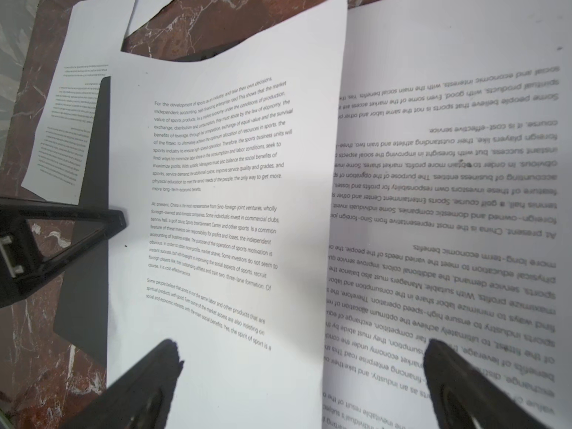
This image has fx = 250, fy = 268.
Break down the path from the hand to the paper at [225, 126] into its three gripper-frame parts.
5.5 cm to the left, 5.3 cm up, 14.1 cm forward
